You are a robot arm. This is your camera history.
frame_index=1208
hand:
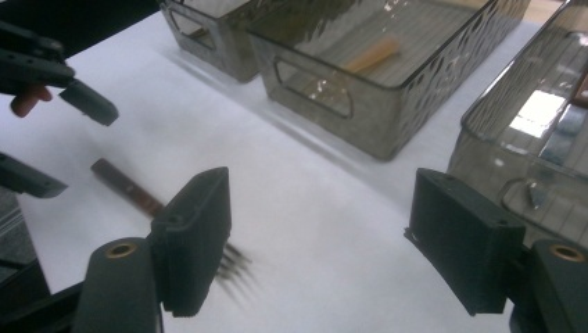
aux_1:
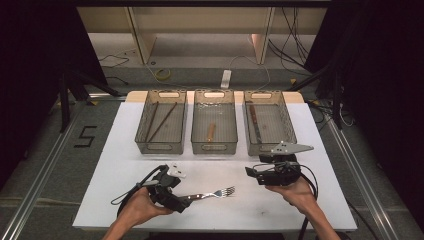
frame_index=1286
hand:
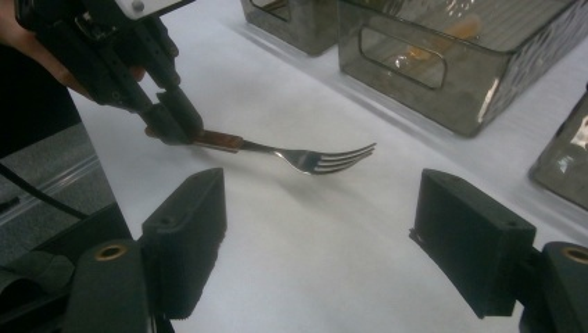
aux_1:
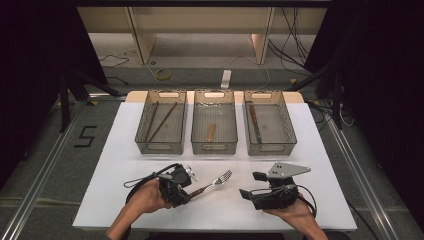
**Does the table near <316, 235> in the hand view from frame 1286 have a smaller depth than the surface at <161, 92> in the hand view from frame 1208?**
yes

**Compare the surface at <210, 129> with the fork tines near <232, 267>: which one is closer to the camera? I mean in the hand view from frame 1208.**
the fork tines near <232, 267>

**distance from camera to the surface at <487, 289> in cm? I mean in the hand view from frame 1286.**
7.1 cm

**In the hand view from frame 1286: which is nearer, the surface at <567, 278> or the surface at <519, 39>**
the surface at <567, 278>

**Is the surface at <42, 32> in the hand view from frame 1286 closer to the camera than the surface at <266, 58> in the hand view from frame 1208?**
yes

